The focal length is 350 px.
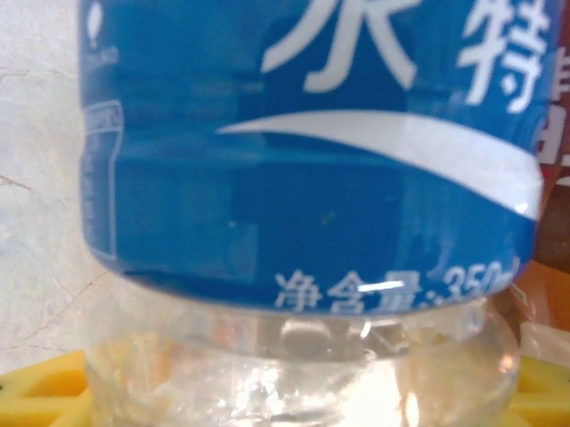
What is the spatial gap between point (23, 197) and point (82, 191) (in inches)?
0.59

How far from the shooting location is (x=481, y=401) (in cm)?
5.8

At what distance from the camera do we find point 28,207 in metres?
0.089

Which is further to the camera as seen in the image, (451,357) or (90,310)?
(90,310)

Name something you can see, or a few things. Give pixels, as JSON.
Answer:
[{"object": "blue-labelled bottle", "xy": [303, 178]}]

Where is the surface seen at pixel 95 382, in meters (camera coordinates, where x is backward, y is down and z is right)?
(-0.065, 0.032, -0.035)

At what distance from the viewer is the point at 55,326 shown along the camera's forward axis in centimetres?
9.3

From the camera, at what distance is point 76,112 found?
86 mm

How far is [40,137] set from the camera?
3.40 inches

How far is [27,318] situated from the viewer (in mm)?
92

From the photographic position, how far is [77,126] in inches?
3.41

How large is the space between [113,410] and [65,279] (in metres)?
0.044

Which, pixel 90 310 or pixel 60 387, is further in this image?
pixel 90 310

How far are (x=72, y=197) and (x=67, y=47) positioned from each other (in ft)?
0.120

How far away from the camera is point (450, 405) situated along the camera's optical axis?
6.5 centimetres

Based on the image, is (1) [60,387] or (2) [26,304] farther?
(2) [26,304]

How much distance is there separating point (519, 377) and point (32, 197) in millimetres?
118

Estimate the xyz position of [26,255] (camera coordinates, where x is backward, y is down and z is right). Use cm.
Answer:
(-9.0, 1.1, -6.6)
